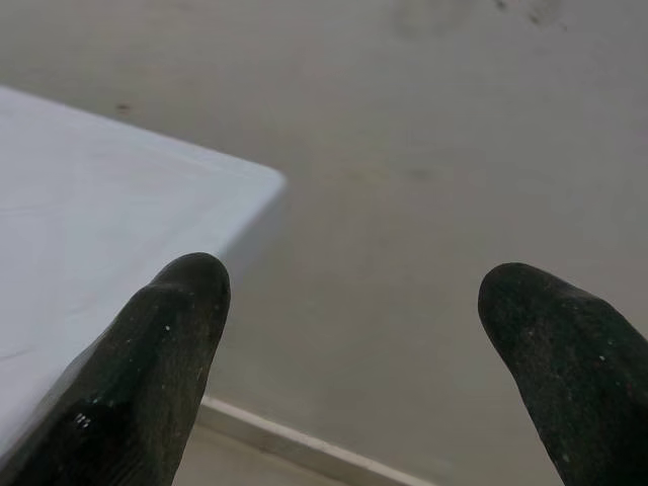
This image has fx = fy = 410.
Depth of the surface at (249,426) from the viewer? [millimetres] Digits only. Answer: 870
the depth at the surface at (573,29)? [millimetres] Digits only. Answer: 400
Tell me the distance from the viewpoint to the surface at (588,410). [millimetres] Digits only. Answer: 66
